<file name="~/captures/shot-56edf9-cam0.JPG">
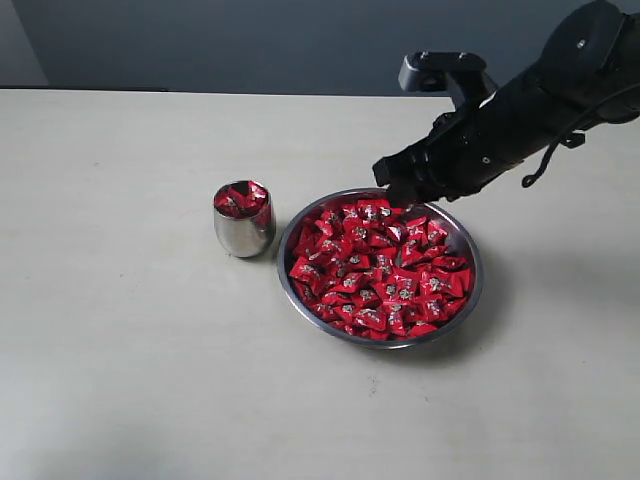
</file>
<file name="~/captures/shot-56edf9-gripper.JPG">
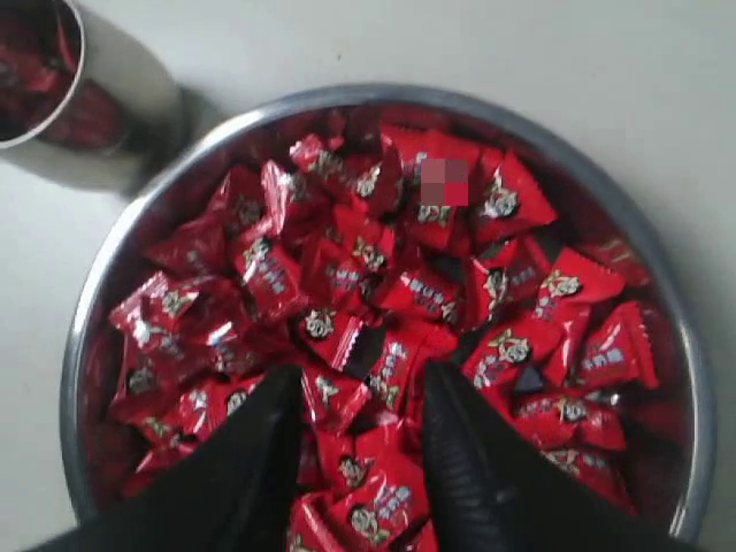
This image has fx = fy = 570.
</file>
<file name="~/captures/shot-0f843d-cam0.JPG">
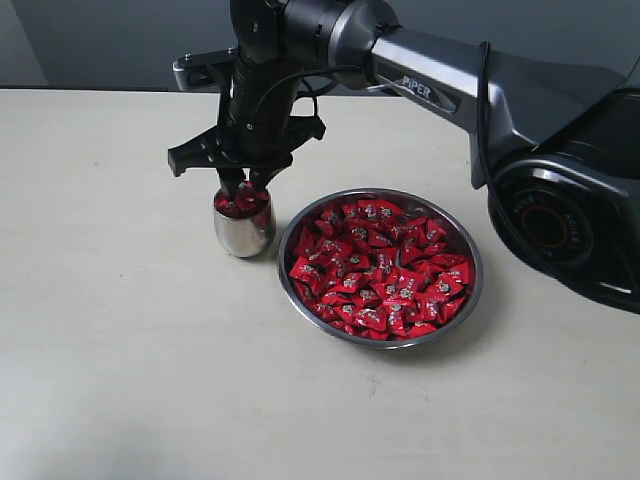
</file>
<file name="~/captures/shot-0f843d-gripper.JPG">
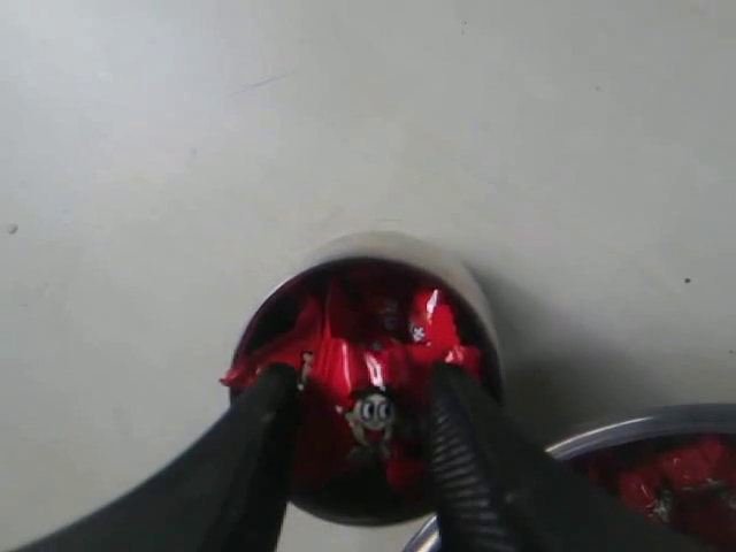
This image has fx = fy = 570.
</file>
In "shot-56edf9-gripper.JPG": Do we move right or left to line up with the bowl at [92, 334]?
Left.
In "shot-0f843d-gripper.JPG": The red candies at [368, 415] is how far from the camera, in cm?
12.8 centimetres.
